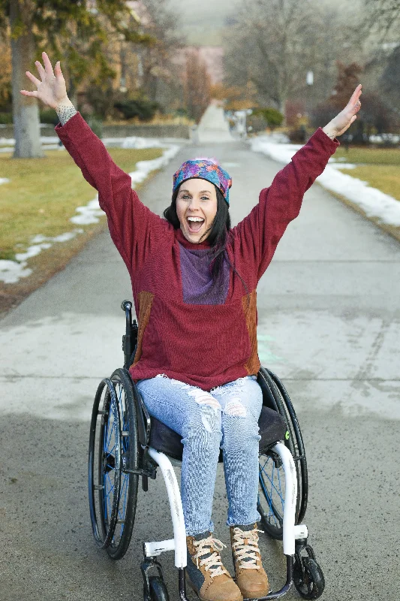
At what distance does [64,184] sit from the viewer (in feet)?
54.6

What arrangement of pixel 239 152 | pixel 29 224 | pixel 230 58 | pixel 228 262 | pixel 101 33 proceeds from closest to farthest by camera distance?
pixel 228 262, pixel 29 224, pixel 101 33, pixel 239 152, pixel 230 58

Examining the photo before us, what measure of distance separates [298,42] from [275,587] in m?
62.8

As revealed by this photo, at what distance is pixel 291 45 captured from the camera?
61.0m

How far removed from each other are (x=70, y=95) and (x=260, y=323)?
33.8 meters

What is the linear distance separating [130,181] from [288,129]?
142 feet

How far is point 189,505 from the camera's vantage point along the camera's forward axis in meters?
2.48

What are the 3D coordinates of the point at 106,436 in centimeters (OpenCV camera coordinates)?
(-36, 53, 301)

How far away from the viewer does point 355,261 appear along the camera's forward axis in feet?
26.8

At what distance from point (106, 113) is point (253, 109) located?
36.6 ft

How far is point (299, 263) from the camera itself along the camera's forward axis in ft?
26.5

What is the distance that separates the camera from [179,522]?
7.91ft

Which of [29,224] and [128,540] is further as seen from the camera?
[29,224]

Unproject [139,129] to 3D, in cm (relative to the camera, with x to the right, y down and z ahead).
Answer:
(-332, -932, 4228)

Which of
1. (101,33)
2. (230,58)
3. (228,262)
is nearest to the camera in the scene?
(228,262)

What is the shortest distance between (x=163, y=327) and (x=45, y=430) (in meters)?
1.50

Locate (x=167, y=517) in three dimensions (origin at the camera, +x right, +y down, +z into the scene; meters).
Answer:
(-0.13, 0.89, 3.18)

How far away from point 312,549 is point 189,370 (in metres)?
0.77

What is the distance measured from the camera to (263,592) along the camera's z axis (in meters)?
2.41

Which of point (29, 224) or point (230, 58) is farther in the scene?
point (230, 58)

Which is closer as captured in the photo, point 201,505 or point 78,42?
point 201,505

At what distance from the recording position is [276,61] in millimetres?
61469

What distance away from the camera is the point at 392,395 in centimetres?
447
